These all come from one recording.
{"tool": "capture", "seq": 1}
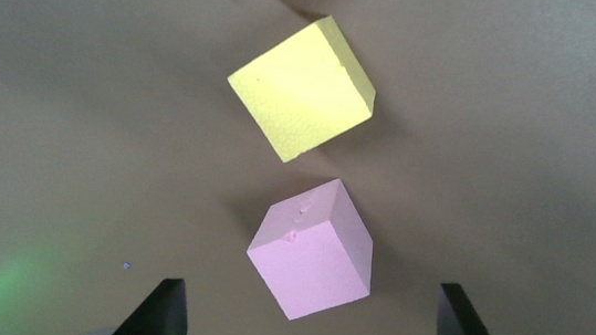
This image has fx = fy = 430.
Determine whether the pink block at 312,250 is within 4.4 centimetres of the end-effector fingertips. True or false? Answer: False
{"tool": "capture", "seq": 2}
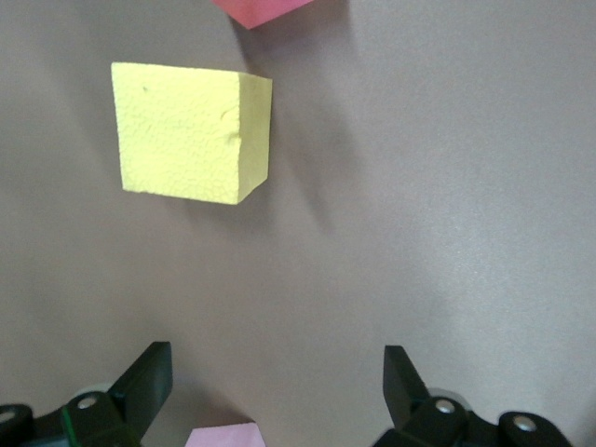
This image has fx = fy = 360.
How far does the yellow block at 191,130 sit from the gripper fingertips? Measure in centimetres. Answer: About 11.2 centimetres.
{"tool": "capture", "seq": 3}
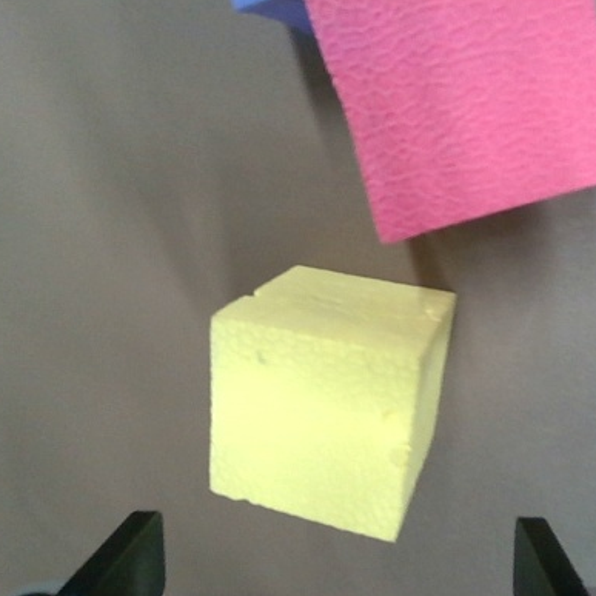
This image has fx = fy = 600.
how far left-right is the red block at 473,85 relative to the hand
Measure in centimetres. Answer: 3.1 centimetres right, approximately.
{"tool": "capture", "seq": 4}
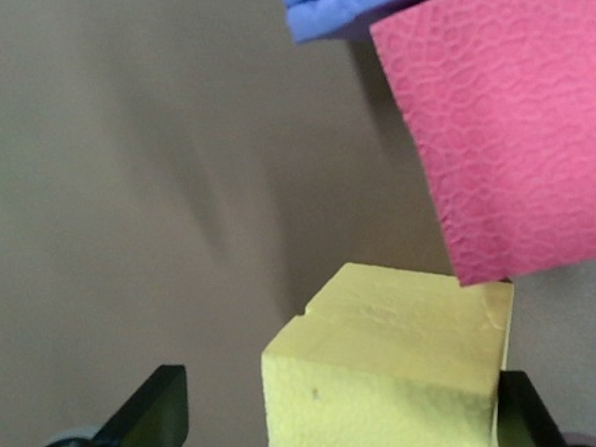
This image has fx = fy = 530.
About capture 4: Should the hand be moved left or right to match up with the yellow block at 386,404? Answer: Looks like right.
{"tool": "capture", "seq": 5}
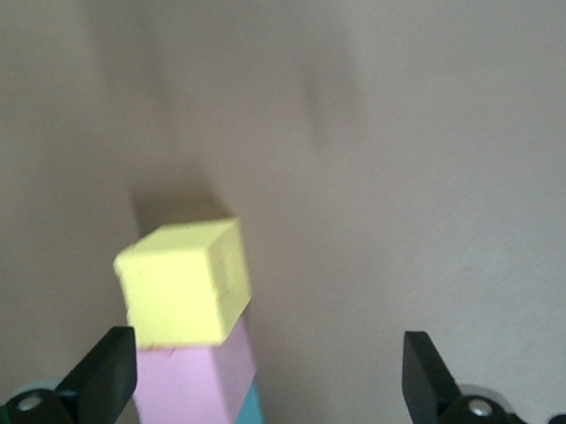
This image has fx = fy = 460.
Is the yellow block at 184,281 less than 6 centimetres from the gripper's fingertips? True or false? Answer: False
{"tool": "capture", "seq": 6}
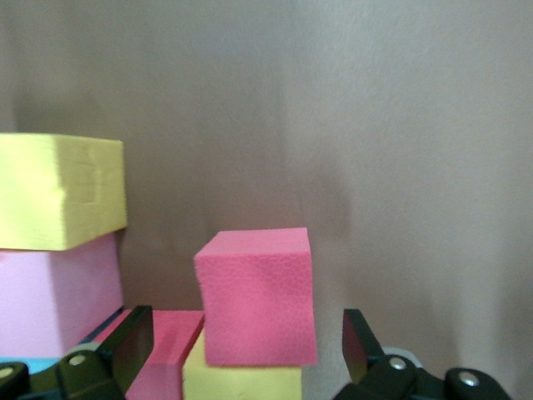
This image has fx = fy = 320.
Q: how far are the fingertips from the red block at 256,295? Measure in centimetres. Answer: It's 1.8 centimetres.
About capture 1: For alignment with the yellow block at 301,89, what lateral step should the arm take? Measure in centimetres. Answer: Should be 1.1 centimetres left.
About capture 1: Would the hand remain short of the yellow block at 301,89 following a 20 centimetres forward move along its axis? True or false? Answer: False
